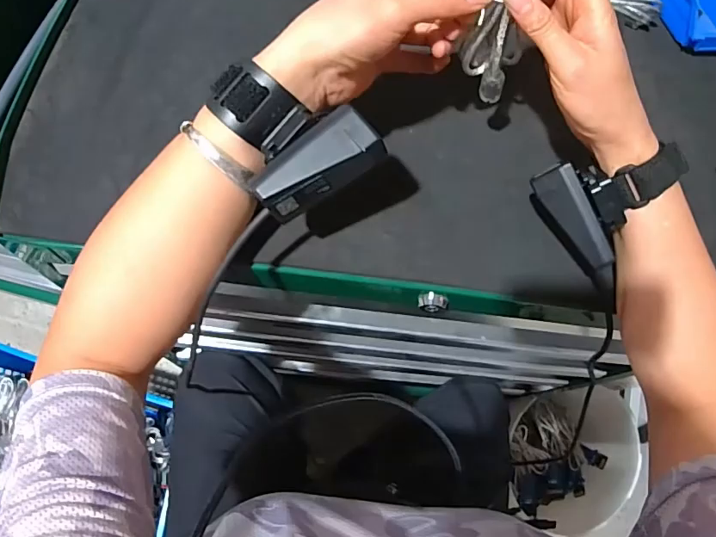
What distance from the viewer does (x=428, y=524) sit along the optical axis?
12.48 inches

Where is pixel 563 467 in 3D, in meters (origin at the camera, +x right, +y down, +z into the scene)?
(0.425, 0.404, 0.974)

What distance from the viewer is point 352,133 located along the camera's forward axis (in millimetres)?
268

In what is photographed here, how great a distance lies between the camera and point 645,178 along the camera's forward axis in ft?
0.94

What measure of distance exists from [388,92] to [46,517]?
1.869 ft

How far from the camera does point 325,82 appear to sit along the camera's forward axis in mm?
281

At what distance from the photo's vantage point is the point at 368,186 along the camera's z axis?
357 mm

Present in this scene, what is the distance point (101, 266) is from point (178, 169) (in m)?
0.07

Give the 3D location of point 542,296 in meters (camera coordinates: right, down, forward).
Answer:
(0.132, 0.019, 0.364)

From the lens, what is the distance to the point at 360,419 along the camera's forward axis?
1.04m

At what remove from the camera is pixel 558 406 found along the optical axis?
40.57 inches

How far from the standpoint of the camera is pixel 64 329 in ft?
0.89

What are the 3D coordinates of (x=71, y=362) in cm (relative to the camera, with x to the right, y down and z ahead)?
(-16.4, 5.2, 26.7)

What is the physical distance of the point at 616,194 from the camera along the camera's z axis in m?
0.30
